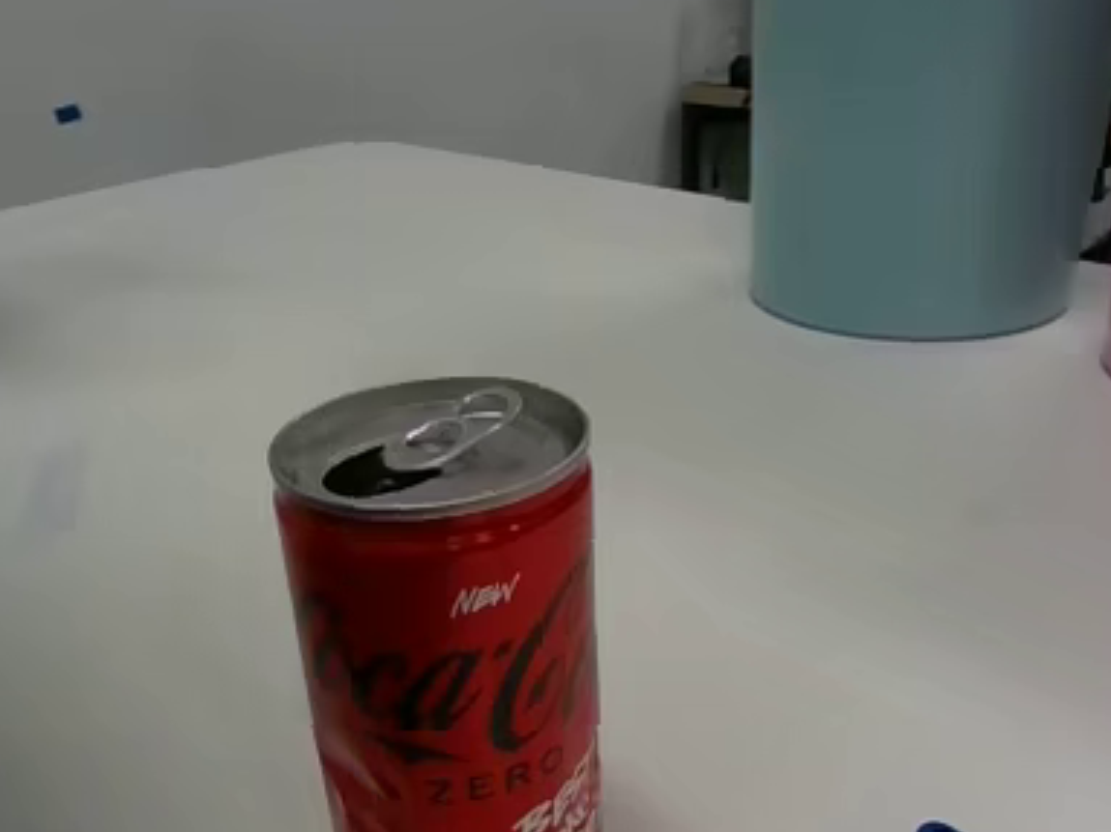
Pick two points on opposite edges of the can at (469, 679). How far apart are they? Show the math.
Real span ~ 4.9 cm
Endpoints: (309, 688), (596, 672)
Span in the image = sqrt((596 - 309)**2 + (688 - 672)**2) = 287 px
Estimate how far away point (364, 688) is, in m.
0.18
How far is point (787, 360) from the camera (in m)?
0.49
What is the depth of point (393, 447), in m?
0.19
